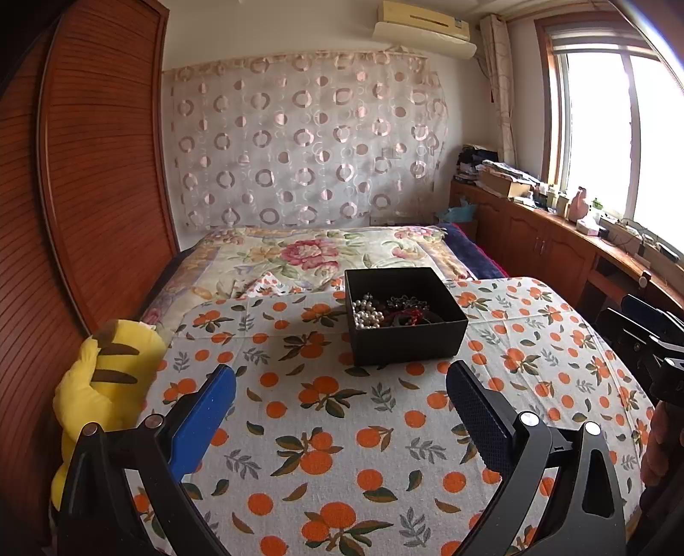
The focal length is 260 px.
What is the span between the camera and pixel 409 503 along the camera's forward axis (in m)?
0.155

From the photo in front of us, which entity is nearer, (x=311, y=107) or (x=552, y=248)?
(x=552, y=248)

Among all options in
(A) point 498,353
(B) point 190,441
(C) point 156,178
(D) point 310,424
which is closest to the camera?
(B) point 190,441

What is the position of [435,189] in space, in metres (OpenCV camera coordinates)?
(0.827, -0.901, 2.102)

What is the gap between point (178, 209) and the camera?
1.861 m

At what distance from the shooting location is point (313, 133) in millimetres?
1767

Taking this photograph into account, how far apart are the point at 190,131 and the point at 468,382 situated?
7.654ft

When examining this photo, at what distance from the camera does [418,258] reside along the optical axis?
1.151 m

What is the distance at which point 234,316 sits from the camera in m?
0.368

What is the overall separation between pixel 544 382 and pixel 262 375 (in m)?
0.342

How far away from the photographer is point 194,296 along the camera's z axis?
772 mm

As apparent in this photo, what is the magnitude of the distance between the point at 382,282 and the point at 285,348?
16.1cm

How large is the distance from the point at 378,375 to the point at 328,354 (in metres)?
0.065

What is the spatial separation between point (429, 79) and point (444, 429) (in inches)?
95.67

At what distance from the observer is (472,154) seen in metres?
1.793

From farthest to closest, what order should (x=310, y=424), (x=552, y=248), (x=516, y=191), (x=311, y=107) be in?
(x=311, y=107) → (x=516, y=191) → (x=552, y=248) → (x=310, y=424)

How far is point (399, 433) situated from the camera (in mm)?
215

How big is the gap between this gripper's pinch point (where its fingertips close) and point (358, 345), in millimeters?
141

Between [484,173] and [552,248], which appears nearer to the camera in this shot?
[552,248]

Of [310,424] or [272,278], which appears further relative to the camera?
[272,278]

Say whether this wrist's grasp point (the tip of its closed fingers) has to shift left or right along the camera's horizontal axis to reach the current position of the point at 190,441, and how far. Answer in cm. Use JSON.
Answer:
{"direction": "left", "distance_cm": 4.9}

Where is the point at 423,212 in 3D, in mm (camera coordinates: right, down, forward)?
(722, -698, 2196)

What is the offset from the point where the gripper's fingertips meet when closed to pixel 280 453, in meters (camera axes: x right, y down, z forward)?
(-0.054, 0.110, 0.067)

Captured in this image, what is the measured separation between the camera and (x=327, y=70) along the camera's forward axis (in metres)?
1.494

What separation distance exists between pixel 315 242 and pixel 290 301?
943 mm

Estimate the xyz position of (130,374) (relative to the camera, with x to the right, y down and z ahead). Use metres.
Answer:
(-0.398, 0.156, 0.357)

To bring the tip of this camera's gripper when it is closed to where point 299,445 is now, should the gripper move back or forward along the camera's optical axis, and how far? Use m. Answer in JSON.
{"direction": "forward", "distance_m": 0.075}
